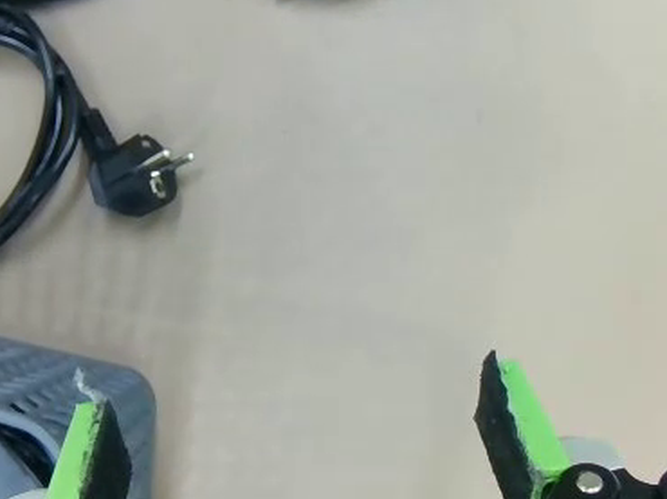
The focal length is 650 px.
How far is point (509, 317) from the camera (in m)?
0.317
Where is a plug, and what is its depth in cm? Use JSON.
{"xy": [132, 172], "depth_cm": 30.2}
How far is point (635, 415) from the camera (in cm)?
31.2
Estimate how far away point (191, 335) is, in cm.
33.1
